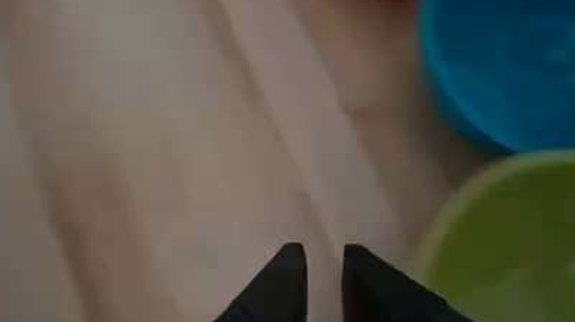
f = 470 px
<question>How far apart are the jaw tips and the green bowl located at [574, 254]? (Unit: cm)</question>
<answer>21.1 cm</answer>
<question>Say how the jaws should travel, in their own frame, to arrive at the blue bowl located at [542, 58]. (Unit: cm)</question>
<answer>right 15.9 cm, up 3.0 cm, forward 22.9 cm</answer>
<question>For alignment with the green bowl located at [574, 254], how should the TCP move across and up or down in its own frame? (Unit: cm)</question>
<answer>right 14.7 cm, down 6.9 cm</answer>
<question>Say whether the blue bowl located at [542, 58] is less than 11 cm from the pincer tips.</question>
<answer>no</answer>
